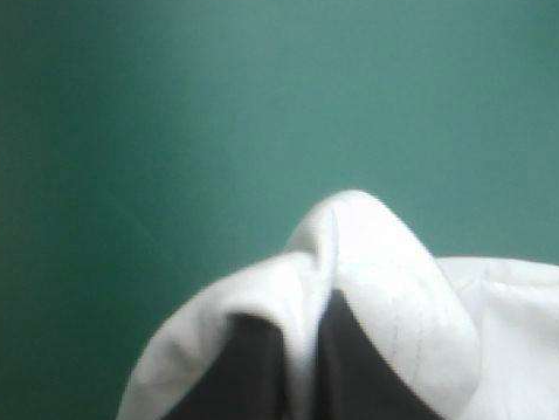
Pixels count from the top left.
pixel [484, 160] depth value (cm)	33
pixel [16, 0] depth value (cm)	36
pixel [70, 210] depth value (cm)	31
